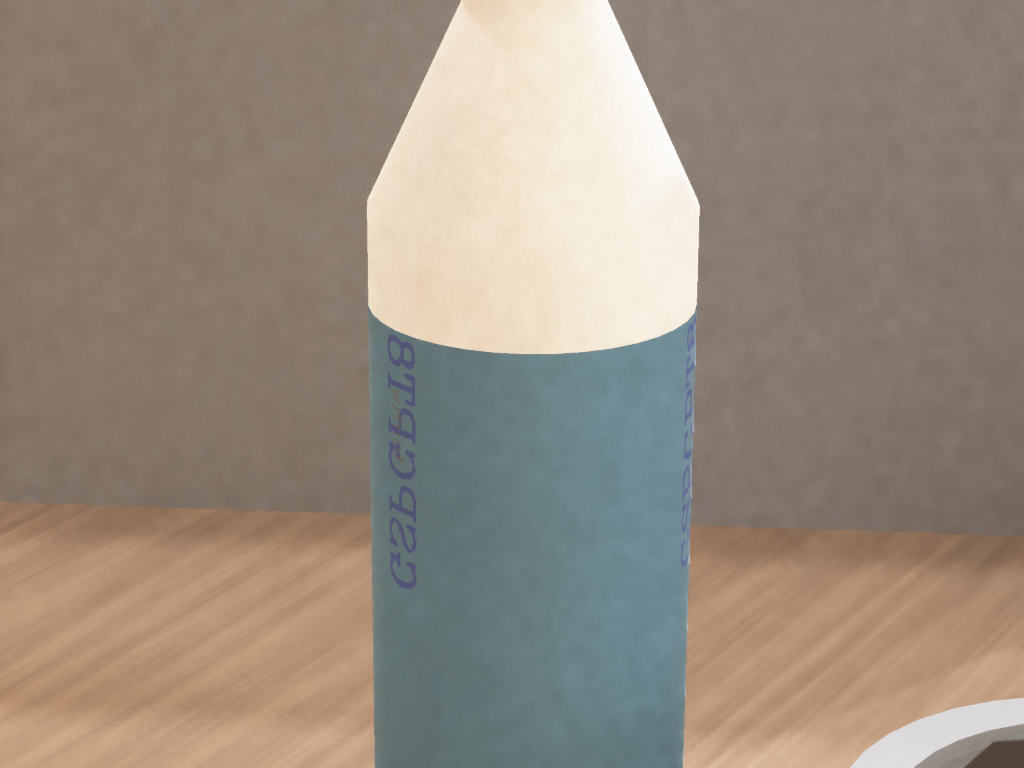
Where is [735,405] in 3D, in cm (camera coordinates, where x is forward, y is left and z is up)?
(66.3, -5.6, -0.5)

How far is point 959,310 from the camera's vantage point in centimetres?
65.1

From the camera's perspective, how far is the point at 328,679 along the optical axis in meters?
0.59

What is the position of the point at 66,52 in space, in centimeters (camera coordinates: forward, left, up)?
(64.5, 10.9, 8.1)

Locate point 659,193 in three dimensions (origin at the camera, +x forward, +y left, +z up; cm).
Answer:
(46.4, -2.6, 3.4)

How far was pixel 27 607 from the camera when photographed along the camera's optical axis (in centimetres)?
62.6

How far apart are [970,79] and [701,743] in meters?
0.18

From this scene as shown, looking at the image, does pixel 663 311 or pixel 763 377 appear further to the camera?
pixel 763 377

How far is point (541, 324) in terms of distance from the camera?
45.8 centimetres

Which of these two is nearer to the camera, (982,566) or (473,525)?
(473,525)

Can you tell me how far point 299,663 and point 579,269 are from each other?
17.6 cm

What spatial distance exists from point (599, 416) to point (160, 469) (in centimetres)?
24.1

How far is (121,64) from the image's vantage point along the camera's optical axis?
64.5cm

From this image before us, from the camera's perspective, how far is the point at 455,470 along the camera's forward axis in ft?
1.54

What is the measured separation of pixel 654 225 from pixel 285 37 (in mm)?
204

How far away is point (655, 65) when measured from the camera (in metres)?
0.64

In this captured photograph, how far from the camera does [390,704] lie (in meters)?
0.50

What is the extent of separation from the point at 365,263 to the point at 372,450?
173mm

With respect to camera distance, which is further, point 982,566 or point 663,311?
point 982,566

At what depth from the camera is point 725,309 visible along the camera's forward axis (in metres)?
0.66

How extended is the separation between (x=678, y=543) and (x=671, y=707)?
3.4 cm
